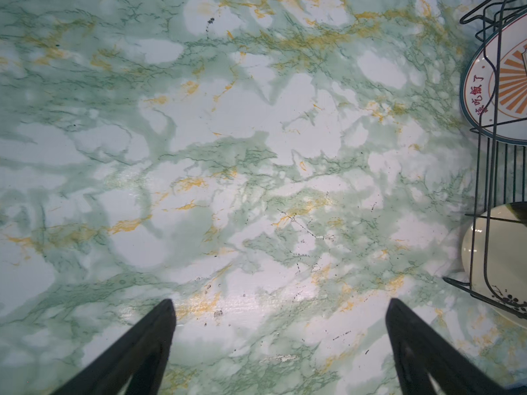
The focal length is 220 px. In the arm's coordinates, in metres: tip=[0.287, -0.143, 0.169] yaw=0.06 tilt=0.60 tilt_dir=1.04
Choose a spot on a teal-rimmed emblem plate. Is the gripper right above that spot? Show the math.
Teal-rimmed emblem plate: at (524, 79)
Going straight down, the gripper lands at: (226, 238)
Offset right in the image ≈ 0.396 m
Offset up in the image ≈ 0.190 m
Image right, in the arm's axes = (cos(yaw), sin(yaw)) = (cos(0.06), sin(0.06)) = (0.998, 0.060)
Image up, in the arm's axes = (-sin(yaw), cos(yaw)) = (-0.060, 0.998)
Move = offset right × image right + offset up × image up = 0.396 × (0.998, 0.060) + 0.190 × (-0.060, 0.998) = (0.384, 0.213) m
New position = tip + move = (0.287, -0.143) + (0.384, 0.213) = (0.671, 0.070) m
Length of the move = √(0.384² + 0.213²) = 0.439 m
Lined up (within 0.02 m)? 0.439 ≥ 0.02, so no
